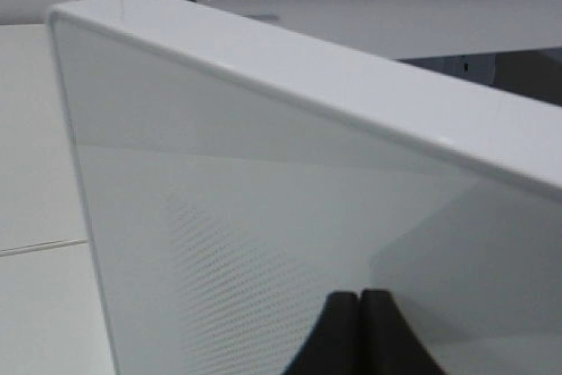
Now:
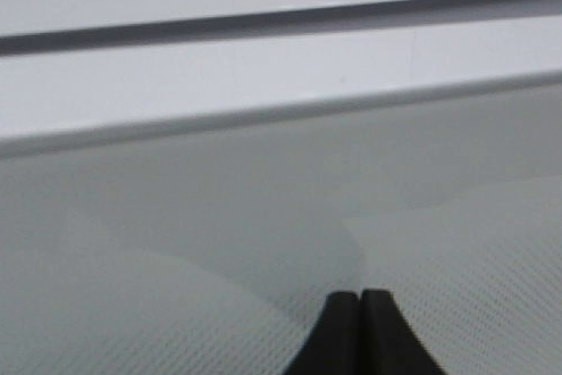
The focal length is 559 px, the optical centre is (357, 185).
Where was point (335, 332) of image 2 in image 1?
on the gripper
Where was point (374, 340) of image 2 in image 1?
on the gripper
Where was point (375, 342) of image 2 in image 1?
on the gripper
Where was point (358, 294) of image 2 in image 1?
on the gripper
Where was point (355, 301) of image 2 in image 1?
on the gripper
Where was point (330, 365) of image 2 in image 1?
on the gripper
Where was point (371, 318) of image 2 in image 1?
on the gripper
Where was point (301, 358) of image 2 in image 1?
on the gripper
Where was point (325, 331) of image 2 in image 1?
on the gripper
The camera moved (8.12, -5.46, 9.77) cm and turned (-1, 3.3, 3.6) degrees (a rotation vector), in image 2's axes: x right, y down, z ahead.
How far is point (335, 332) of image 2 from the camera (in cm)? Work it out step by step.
Same point in image 1: it moves with the camera, so can't triangulate
Depth ≈ 9.7 cm
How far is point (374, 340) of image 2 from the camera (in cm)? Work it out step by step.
Same point in image 1: it moves with the camera, so can't triangulate
Depth ≈ 9.5 cm
